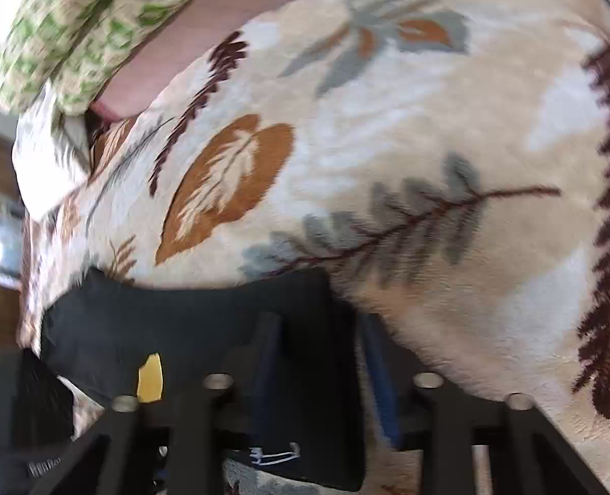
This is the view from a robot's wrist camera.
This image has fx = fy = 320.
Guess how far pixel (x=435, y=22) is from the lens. approx. 17.4 centimetres
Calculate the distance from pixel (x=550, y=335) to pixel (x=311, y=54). approx. 26.9 centimetres
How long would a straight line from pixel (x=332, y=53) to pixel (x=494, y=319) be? approx. 22.9 centimetres
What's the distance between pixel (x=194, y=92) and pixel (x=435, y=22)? approx. 29.7 centimetres
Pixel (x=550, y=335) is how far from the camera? approx. 9.9 centimetres
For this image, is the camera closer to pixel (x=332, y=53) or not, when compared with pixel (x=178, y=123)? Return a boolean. true
